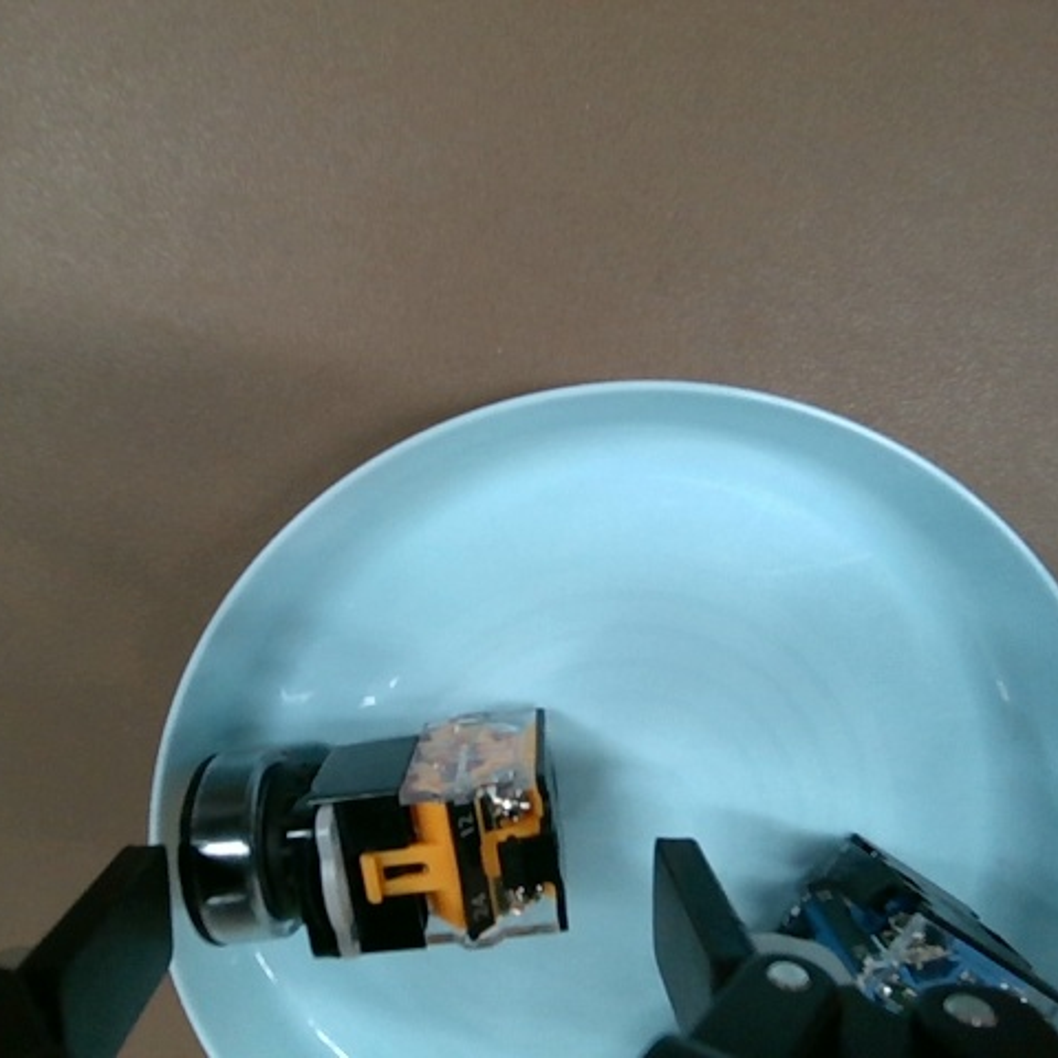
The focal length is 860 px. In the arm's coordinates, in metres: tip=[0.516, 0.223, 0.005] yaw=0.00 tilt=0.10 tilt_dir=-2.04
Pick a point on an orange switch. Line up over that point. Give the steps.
Orange switch: pixel (397, 858)
Going straight down, the gripper lands at: (416, 861)
Offset right in the image ~ -0.001 m
Offset up in the image ~ 0.011 m
Image right, in the arm's axes = (cos(yaw), sin(yaw)) = (cos(0.00), sin(0.00)) = (1.000, 0.000)
Image up, in the arm's axes = (-sin(yaw), cos(yaw)) = (0.000, 1.000)
Move = offset right * image right + offset up * image up = -0.001 * (1.000, 0.000) + 0.011 * (0.000, 1.000) = (-0.001, 0.011) m
Target = tip + move = (0.516, 0.223) + (-0.001, 0.011) = (0.515, 0.234) m
Distance to move = sqrt((-0.001)**2 + 0.011**2) = 0.011 m
Lined up to begin with (within 0.02 m)? 0.011 < 0.02, so yes
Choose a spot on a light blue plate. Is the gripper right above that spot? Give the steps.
Light blue plate: pixel (684, 574)
Going straight down, the gripper lands at: (416, 861)
Offset right in the image ~ 0.053 m
Offset up in the image ~ 0.052 m
Image right, in the arm's axes = (cos(yaw), sin(yaw)) = (cos(0.00), sin(0.00)) = (1.000, 0.000)
Image up, in the arm's axes = (-sin(yaw), cos(yaw)) = (0.000, 1.000)
Move = offset right * image right + offset up * image up = 0.053 * (1.000, 0.000) + 0.052 * (0.000, 1.000) = (0.053, 0.052) m
Target = tip + move = (0.516, 0.223) + (0.053, 0.052) = (0.569, 0.275) m
Distance to move = sqrt(0.053**2 + 0.052**2) = 0.074 m
Lined up (within 0.02 m)? 0.074 >= 0.02, so no
